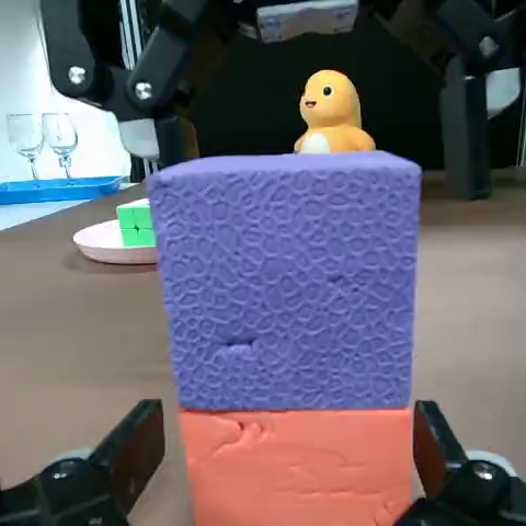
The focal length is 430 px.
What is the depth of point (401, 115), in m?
1.268
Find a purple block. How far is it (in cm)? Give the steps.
Location: (290, 281)
Opposite edges: (162, 284), (414, 279)
Size in the image = √((414 − 162)² + (284 − 279)²) = 252 px
True size ≈ 5.9 cm
Depth = focal length × true size ÷ size in the image = 430 × 5.9 ÷ 252 = 10.1 cm
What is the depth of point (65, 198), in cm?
99.0
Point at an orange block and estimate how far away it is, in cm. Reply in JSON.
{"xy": [296, 466], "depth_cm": 11.2}
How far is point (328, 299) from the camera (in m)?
0.100
